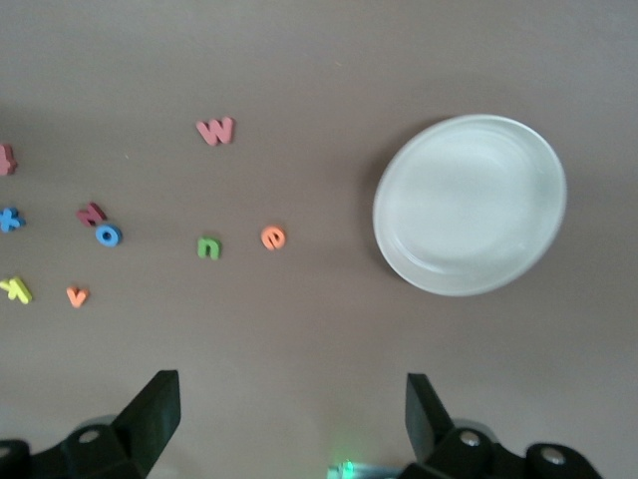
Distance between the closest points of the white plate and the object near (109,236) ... 28.6 cm
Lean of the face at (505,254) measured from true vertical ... 66 degrees
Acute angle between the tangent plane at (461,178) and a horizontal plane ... 0 degrees
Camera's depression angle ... 67 degrees
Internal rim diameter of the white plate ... 19.0 cm
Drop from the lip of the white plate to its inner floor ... 2.1 cm
